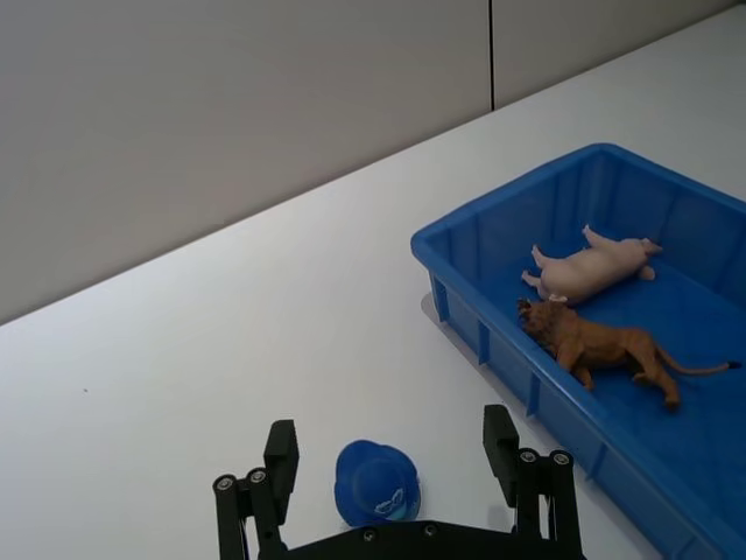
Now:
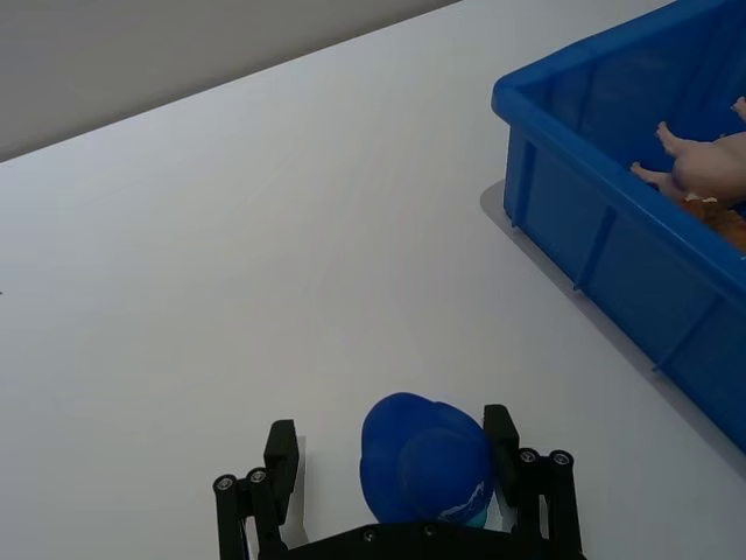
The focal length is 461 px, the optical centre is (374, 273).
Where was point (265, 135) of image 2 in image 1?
[271, 262]
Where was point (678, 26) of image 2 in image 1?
[531, 189]
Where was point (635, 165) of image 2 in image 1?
[525, 272]
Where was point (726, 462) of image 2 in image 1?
hidden
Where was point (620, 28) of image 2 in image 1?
[493, 193]
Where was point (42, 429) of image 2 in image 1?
[127, 480]
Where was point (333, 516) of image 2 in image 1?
[320, 524]
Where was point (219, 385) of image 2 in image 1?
[244, 444]
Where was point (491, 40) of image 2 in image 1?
[435, 177]
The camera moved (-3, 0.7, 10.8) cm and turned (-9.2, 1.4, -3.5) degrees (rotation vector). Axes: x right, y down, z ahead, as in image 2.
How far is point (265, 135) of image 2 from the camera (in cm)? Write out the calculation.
Match in image 1: (271, 262)
Lens distortion: small
With the camera's turn undone = (271, 262) rotated by (9.2, -1.4, 3.5) degrees = (260, 180)
Disparity in y = 180 - 135 = 45 px
Pixels from centre = 180 - 273 = -93 px
Depth = (focal length × move down - pixels from centre × move ahead) / disparity = (461 × 0.7 - (-93) × 10.8) / 45 = (322.7 - (-1004.4)) / 45 = 1327.1 / 45 = 29.5 cm
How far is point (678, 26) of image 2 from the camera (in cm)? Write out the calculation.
Match in image 1: (531, 189)
Lens distortion: small
With the camera's turn undone = (531, 189) rotated by (9.2, -1.4, 3.5) degrees = (532, 121)
Disparity in x = 532 - 678 = -146 px
Pixels from centre = 532 - 374 = 158 px
Depth = (focal length × move right - pixels from centre × move ahead) / disparity = (461 × (-3) - 158 × 10.8) / (-146) = (-1383 - 1706.4) / (-146) = -3089.4 / (-146) = 21.2 cm
